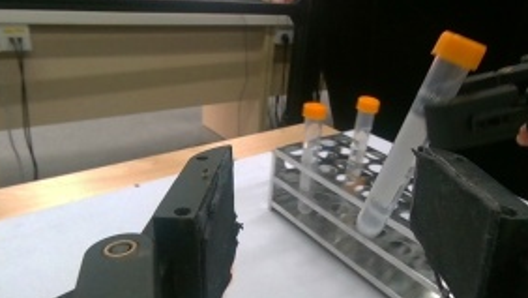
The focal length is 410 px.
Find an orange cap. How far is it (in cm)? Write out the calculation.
Position in the image: (457, 49)
Edge pixels: (439, 41), (480, 59)
Apparent size = √((480 − 439)² + (59 − 41)²) = 45 px
Physical size ≈ 2.0 cm
Distance from the camera = focal length × physical size ÷ apparent size = 410 × 2.0 ÷ 45 = 18.2 cm
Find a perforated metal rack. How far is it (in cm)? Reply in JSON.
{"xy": [386, 259], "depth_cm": 32.4}
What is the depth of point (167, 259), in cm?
7.6
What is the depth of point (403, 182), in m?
0.204
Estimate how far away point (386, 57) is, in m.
1.353
